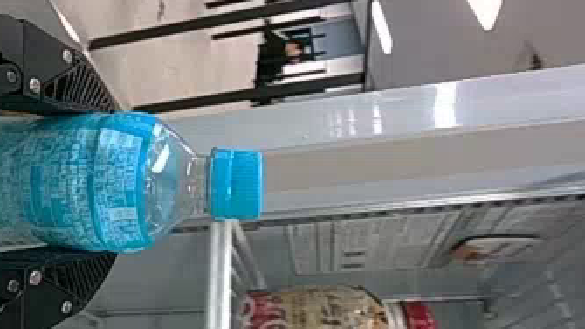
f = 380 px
**Nudge the blue cap at x=236, y=202 a little rightward in the picture: are the blue-capped plastic bottle at x=86, y=182 and the blue cap at x=236, y=202 then further apart or closer together?**
Further apart

**If you guide a person sharing the camera's view toward the blue-capped plastic bottle at x=86, y=182 by clock directions, with 12 straight ahead, is it closer to 3 o'clock or 9 o'clock?**
9 o'clock

